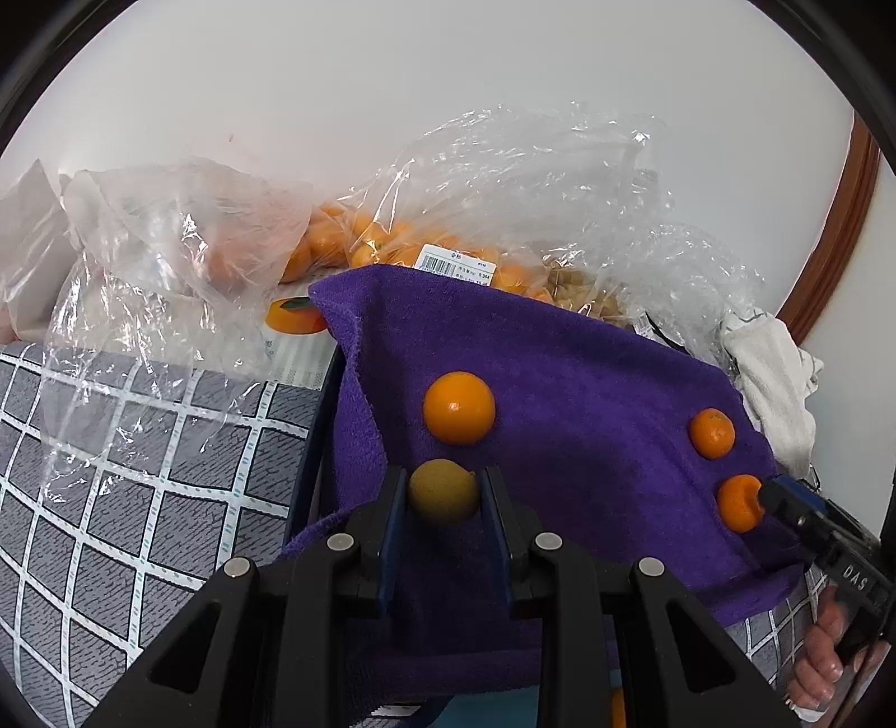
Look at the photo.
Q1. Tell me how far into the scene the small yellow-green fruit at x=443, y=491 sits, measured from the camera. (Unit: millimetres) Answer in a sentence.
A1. The distance from the camera to the small yellow-green fruit at x=443, y=491 is 108 mm.

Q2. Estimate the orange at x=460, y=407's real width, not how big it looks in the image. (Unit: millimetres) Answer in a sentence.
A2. Width-wise, the orange at x=460, y=407 comes in at 34 mm.

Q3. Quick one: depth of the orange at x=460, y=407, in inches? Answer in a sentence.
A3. In this image, the depth of the orange at x=460, y=407 is roughly 6 in.

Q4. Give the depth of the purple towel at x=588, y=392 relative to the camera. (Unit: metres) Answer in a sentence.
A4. From the viewpoint of this photo, the purple towel at x=588, y=392 is 0.22 m away.

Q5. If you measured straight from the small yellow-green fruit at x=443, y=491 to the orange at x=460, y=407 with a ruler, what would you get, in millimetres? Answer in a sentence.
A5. The estimated distance from the orange at x=460, y=407 to the small yellow-green fruit at x=443, y=491 is 49 mm.

